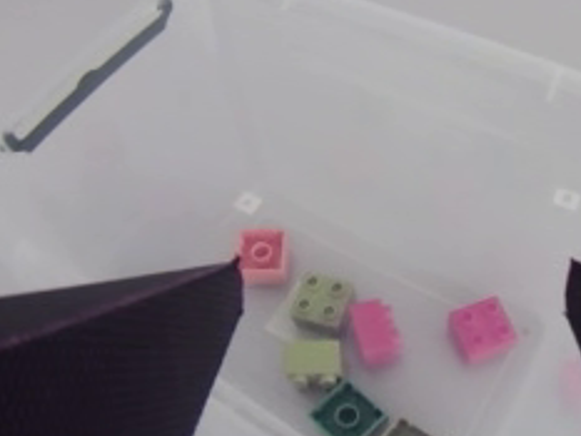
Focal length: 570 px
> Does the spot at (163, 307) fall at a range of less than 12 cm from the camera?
Yes.
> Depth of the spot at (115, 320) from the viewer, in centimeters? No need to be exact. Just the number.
7
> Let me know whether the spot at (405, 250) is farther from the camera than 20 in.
No.
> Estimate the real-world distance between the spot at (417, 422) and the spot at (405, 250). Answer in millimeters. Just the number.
118
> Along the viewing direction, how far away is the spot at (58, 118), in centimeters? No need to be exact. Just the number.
27
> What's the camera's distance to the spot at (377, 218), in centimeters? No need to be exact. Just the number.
39
